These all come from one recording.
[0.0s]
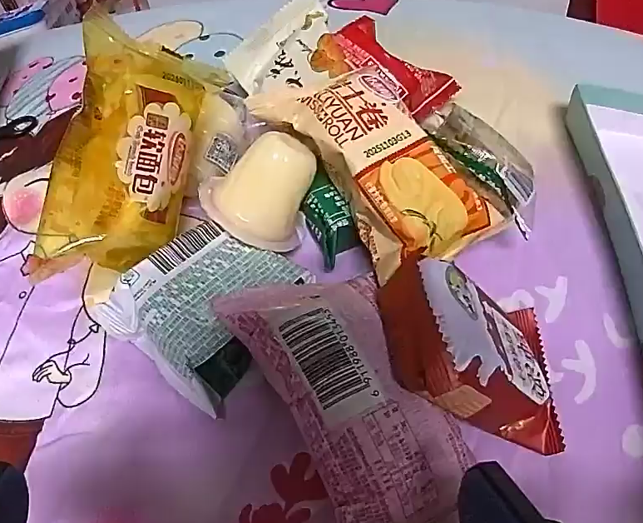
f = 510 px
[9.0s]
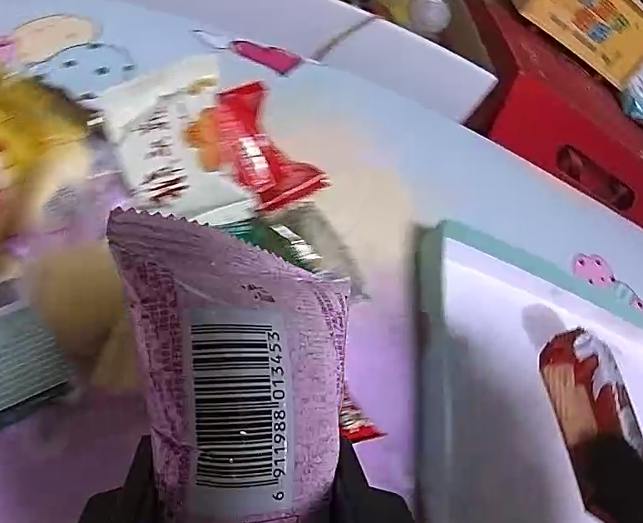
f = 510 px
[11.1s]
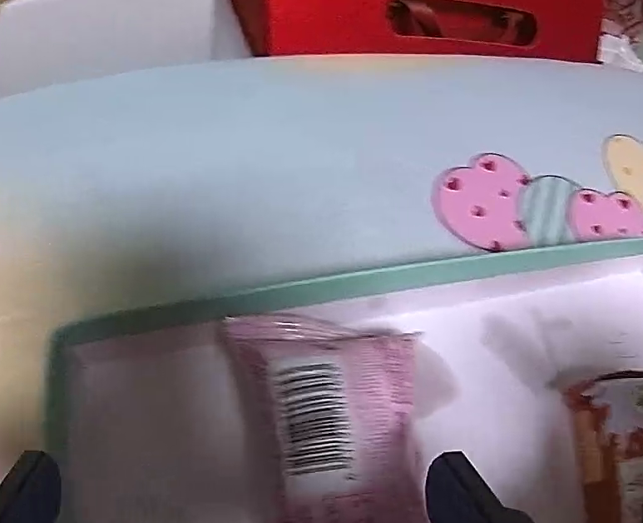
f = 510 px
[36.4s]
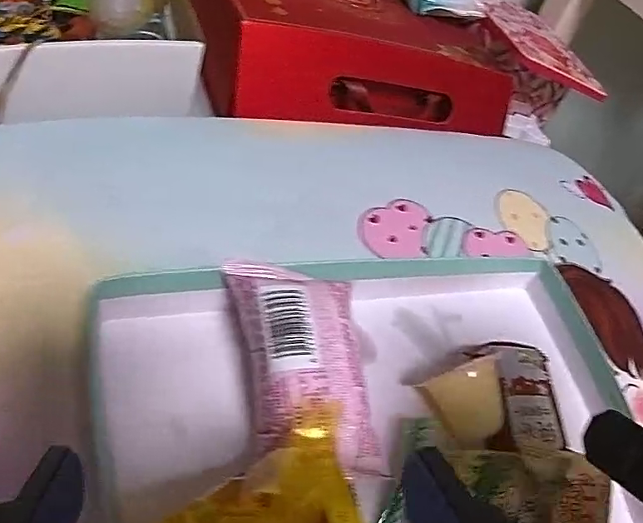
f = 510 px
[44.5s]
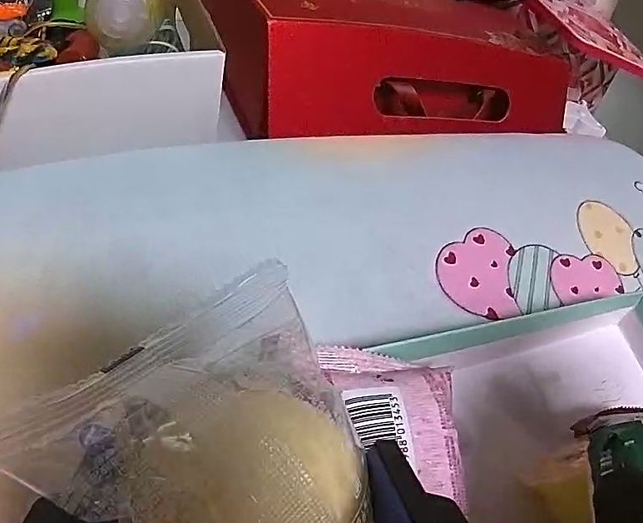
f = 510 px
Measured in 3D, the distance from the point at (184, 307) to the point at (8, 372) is 3 inches.
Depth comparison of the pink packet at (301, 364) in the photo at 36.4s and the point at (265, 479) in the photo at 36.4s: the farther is the pink packet at (301, 364) in the photo at 36.4s.
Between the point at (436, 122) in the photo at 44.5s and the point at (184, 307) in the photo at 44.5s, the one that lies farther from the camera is the point at (436, 122) in the photo at 44.5s.
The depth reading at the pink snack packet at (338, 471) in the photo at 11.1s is 5 inches.
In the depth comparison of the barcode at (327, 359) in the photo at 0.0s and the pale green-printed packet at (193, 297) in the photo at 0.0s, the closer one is the barcode.
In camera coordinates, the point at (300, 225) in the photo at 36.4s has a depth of 13 inches.
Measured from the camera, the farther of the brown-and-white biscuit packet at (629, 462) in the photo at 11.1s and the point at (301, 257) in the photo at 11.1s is the point at (301, 257) in the photo at 11.1s.
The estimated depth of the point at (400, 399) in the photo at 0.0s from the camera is 6 inches.
